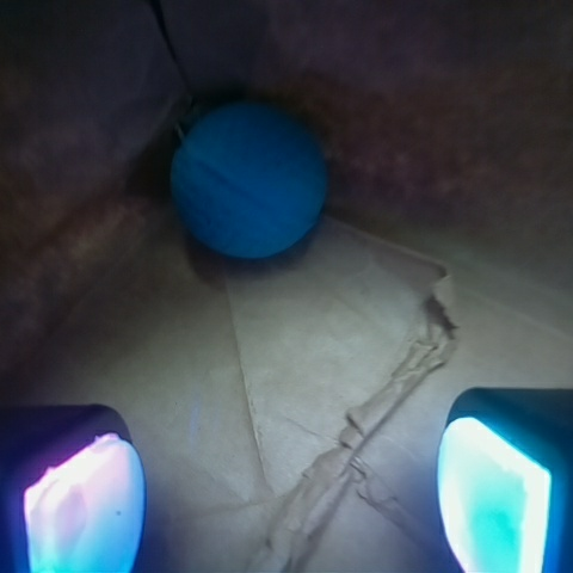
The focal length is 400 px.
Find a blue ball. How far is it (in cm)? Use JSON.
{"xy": [247, 173], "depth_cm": 9.2}
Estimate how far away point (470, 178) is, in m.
0.105
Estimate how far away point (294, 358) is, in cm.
10.0
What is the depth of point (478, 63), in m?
0.084
